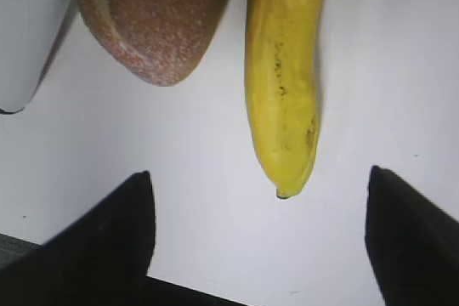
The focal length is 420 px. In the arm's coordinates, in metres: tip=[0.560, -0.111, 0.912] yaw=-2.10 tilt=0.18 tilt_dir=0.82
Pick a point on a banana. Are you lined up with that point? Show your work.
Banana: pixel (282, 68)
Where the gripper would land: (286, 98)
Gap right in the image ≈ -0.002 m
Gap up in the image ≈ 0.015 m
Image right, in the arm's axes = (cos(yaw), sin(yaw)) = (cos(-2.10), sin(-2.10)) = (-0.505, -0.863)
Image up, in the arm's axes = (-sin(yaw), cos(yaw)) = (0.863, -0.505)
Move = gap right * image right + gap up * image up = -0.002 * (-0.505, -0.863) + 0.015 * (0.863, -0.505) = (0.014, -0.006) m
Target = tip + move = (0.560, -0.111) + (0.014, -0.006) = (0.574, -0.117) m
Length of the move = sqrt(0.014^2 + (-0.006)^2) = 0.015 m
Lined up (within 0.02 m)? 0.015 < 0.02, so yes
